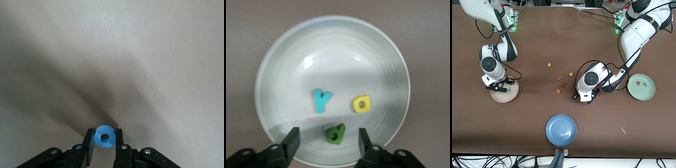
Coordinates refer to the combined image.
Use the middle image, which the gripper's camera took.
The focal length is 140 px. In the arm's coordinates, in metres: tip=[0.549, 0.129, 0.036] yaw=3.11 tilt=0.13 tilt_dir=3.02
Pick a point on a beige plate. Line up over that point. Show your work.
Beige plate: at (330, 45)
Going straight down, the gripper lands at: (328, 122)
Gap right in the picture ≈ 0.006 m
Gap up in the picture ≈ 0.108 m
Picture right, in the arm's axes = (cos(yaw), sin(yaw)) = (cos(3.11), sin(3.11)) = (-1.000, 0.032)
Picture up, in the arm's axes = (-sin(yaw), cos(yaw)) = (-0.032, -1.000)
Move = gap right × picture right + gap up × picture up = 0.006 × (-1.000, 0.032) + 0.108 × (-0.032, -1.000) = (-0.009, -0.108) m
New position = tip + move = (0.549, 0.129) + (-0.009, -0.108) = (0.540, 0.021) m
Length of the move = √((-0.009)² + (-0.108)²) = 0.108 m
Lined up before the move (within 0.02 m)? 0.108 ≥ 0.02, so no
